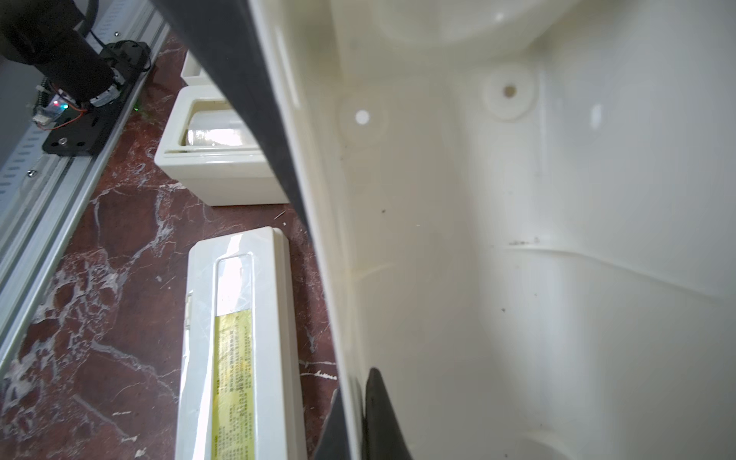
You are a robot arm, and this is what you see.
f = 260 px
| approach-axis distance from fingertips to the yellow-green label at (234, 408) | 5 cm. |
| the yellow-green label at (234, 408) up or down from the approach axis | Down. |
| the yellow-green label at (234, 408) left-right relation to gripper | Left. |
